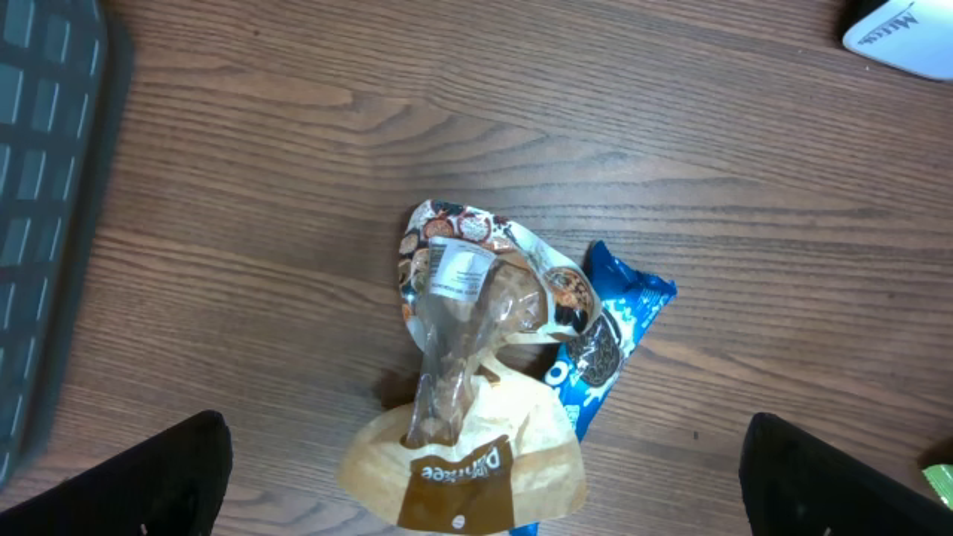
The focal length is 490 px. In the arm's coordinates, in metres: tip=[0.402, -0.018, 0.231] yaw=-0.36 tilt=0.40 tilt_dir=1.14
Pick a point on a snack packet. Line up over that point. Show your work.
Snack packet: at (462, 466)
Where the gripper would land: (466, 309)
Gap right in the image ≈ -0.001 m
Gap up in the image ≈ -0.096 m
Image right, in the arm's axes = (cos(yaw), sin(yaw)) = (cos(-0.36), sin(-0.36)) = (0.936, -0.352)
Image up, in the arm's axes = (-sin(yaw), cos(yaw)) = (0.352, 0.936)
Move = gap right × image right + gap up × image up = -0.001 × (0.936, -0.352) + (-0.096) × (0.352, 0.936) = (-0.035, -0.090) m
New position = tip + move = (0.402, -0.018) + (-0.035, -0.090) = (0.367, -0.108) m
Distance to move = √((-0.035)² + (-0.090)²) = 0.097 m
Lined up already (within 0.02 m)? 0.097 ≥ 0.02, so no
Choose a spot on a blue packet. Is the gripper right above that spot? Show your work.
Blue packet: at (636, 292)
Where the gripper would land: (466, 309)
Gap right in the image ≈ 0.105 m
Gap up in the image ≈ 0.010 m
Image right, in the arm's axes = (cos(yaw), sin(yaw)) = (cos(-0.36), sin(-0.36)) = (0.936, -0.352)
Image up, in the arm's axes = (-sin(yaw), cos(yaw)) = (0.352, 0.936)
Move = gap right × image right + gap up × image up = 0.105 × (0.936, -0.352) + 0.010 × (0.352, 0.936) = (0.102, -0.028) m
New position = tip + move = (0.402, -0.018) + (0.102, -0.028) = (0.504, -0.046) m
Distance to move = √(0.102² + (-0.028)²) = 0.106 m
Lined up (within 0.02 m)? 0.106 ≥ 0.02, so no
